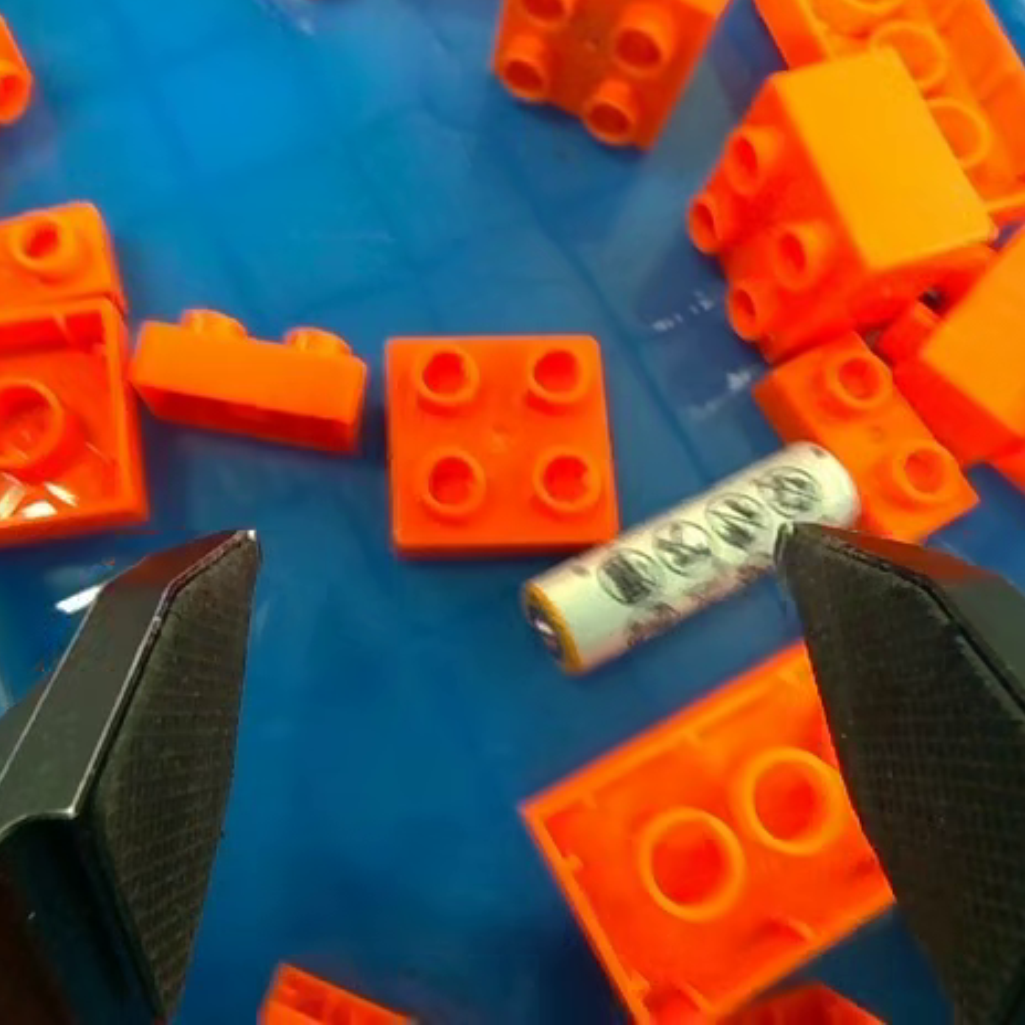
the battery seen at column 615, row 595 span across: 1.4 cm
